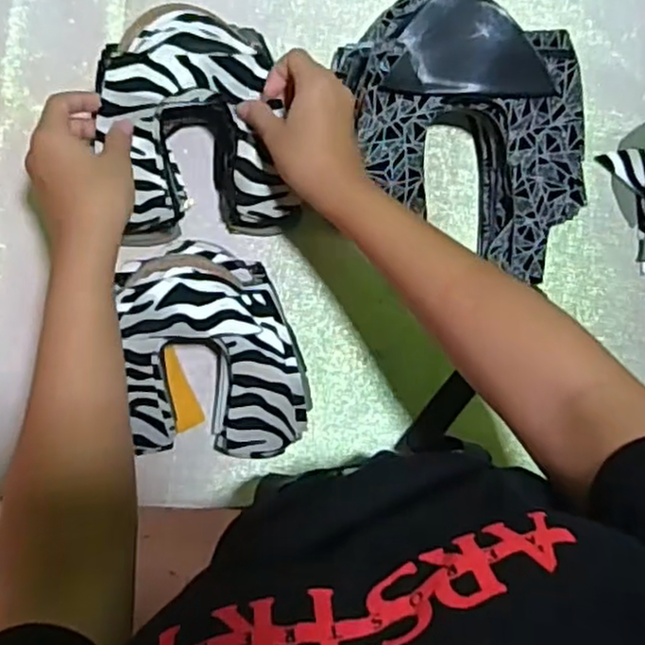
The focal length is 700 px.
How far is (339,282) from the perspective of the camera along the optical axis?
597 mm

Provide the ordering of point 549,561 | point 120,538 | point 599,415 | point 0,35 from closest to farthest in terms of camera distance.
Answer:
point 549,561, point 599,415, point 120,538, point 0,35

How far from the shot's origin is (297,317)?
586 mm

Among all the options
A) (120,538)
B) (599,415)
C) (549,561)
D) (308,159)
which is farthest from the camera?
(308,159)

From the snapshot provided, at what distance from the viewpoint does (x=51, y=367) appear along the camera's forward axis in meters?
0.414

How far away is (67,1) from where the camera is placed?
0.598 metres

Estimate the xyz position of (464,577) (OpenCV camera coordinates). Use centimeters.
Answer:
(4.8, 8.5, 23.9)

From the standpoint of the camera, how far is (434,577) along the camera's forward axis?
24.6 centimetres

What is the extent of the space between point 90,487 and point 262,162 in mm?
267

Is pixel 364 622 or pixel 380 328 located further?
pixel 380 328

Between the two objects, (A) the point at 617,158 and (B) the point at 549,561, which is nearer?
(B) the point at 549,561

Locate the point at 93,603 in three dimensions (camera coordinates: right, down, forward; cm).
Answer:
(-11.7, 14.4, 36.5)

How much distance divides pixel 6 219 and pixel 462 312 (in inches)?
15.69

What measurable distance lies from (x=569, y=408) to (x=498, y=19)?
30.1cm

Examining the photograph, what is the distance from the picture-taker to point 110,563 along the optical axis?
38.9 centimetres

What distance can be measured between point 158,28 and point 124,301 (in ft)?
0.660

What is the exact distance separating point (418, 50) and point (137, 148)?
0.221 m

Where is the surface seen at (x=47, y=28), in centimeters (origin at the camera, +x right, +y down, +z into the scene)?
(-23.8, -25.4, 59.5)

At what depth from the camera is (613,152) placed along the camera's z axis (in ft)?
1.977

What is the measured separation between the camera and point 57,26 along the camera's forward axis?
598mm

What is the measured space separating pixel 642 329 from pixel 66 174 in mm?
469

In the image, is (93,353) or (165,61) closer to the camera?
(93,353)

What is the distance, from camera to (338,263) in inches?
23.39
